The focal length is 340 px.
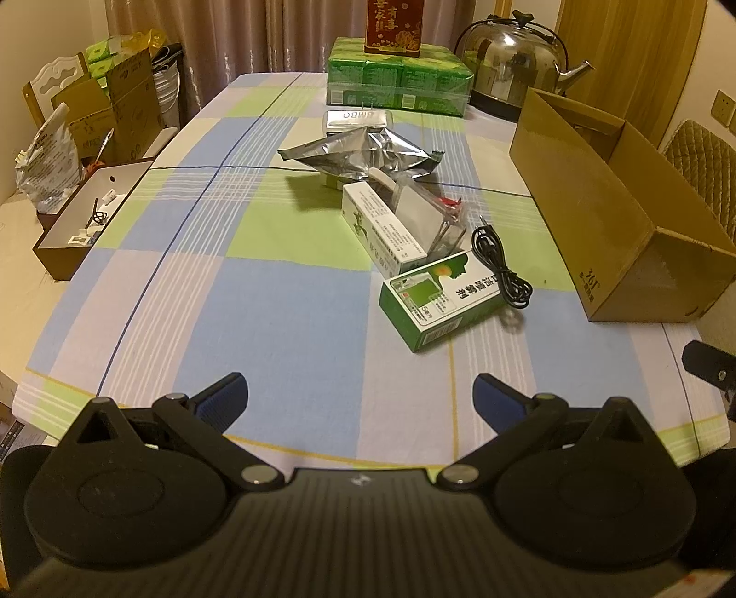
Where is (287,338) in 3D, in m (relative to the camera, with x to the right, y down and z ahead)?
(-0.061, 0.036, 0.279)

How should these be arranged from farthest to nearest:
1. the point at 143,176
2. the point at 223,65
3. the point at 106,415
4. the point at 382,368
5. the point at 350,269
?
the point at 223,65
the point at 143,176
the point at 350,269
the point at 382,368
the point at 106,415

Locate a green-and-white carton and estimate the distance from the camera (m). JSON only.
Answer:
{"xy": [437, 294], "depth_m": 0.276}

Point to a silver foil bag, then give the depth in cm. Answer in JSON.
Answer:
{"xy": [359, 153], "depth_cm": 35.8}

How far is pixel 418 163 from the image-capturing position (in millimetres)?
361

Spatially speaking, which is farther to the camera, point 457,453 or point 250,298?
point 250,298

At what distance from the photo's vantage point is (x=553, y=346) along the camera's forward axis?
286 mm

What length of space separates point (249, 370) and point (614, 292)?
0.337 meters

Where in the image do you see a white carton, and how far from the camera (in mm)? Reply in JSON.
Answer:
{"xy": [381, 227], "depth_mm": 311}

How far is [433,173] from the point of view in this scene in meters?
0.446

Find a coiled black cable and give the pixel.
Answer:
[498,267]

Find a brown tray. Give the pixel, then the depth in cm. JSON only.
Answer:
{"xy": [87, 221], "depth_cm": 71.0}

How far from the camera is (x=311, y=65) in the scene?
52.93 inches

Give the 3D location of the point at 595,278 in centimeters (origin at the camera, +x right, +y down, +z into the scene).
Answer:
(24.0, -1.7, 29.3)

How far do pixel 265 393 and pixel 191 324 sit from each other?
0.320 feet

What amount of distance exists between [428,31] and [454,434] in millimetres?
1622

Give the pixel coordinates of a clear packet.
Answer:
(427, 215)

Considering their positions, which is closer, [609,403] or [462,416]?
[609,403]

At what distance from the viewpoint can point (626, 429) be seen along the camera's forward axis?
0.217 ft

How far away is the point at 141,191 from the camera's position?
15.79 inches

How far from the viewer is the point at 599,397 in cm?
25.2

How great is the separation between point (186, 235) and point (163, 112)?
1.321 m

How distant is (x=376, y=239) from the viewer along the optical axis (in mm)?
316
